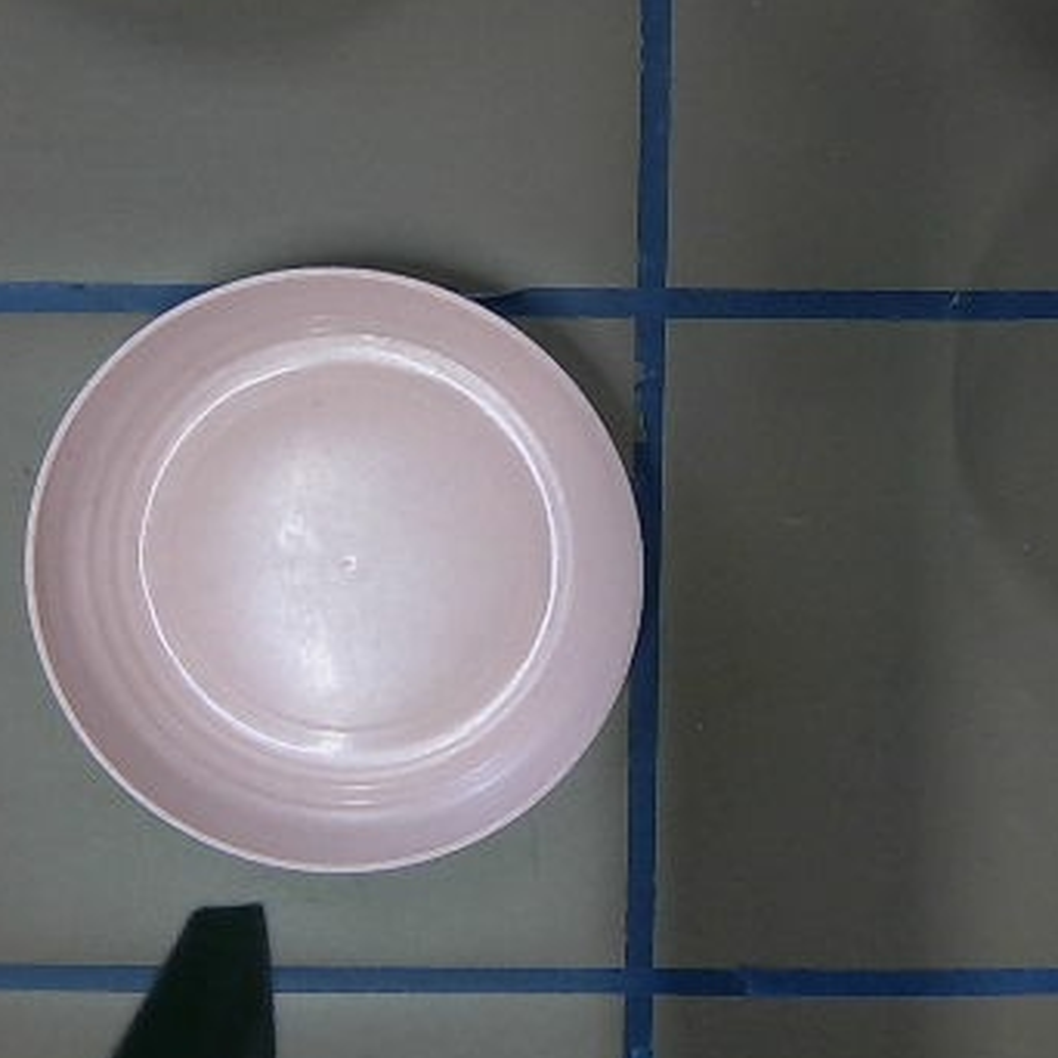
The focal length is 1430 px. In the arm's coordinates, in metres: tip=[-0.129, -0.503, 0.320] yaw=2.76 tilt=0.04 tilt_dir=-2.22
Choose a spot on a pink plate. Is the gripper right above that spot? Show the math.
Pink plate: at (335, 533)
Where the gripper would land: (620, 519)
Error right in the picture ~ -0.098 m
Error up in the picture ~ -0.004 m
Picture right, in the arm's axes = (cos(yaw), sin(yaw)) = (cos(2.76), sin(2.76)) = (-0.928, 0.372)
Picture up, in the arm's axes = (-sin(yaw), cos(yaw)) = (-0.372, -0.928)
Move = error right * picture right + error up * picture up = -0.098 * (-0.928, 0.372) + (-0.004) * (-0.372, -0.928) = (0.092, -0.033) m
Goal = tip + move = (-0.129, -0.503) + (0.092, -0.033) = (-0.037, -0.536) m
Length of the move = sqrt(0.092**2 + (-0.033)**2) = 0.098 m
Lined up (within 0.02 m)? 0.098 >= 0.02, so no
